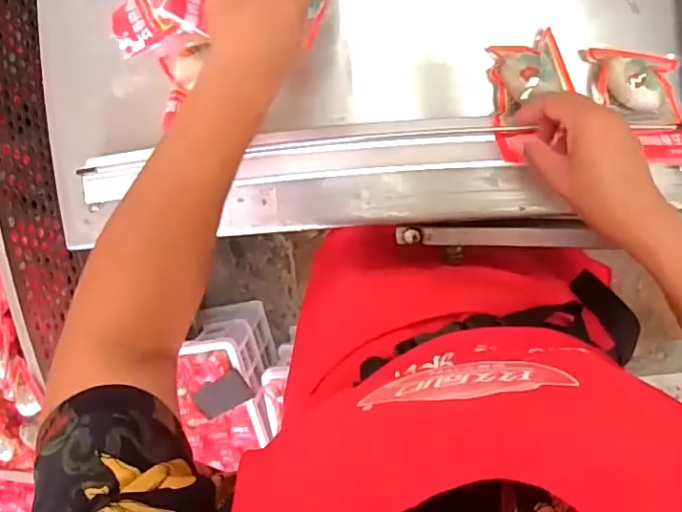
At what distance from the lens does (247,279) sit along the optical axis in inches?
59.98

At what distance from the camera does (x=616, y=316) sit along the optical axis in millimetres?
508

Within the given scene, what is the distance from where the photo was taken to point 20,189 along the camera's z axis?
713mm

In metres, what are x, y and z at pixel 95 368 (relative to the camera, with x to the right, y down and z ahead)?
(-0.144, 0.064, 0.318)

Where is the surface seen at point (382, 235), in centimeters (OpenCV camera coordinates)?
(4.6, -2.3, 66.0)

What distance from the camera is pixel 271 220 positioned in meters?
0.607

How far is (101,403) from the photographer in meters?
0.304

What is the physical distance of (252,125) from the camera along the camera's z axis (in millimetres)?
397

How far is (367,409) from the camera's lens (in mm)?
288

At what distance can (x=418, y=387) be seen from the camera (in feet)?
0.963

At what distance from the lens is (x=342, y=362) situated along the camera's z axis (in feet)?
1.531

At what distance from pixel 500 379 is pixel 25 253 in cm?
66.7

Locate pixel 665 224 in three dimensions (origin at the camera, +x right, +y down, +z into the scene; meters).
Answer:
(0.223, -0.024, 0.361)
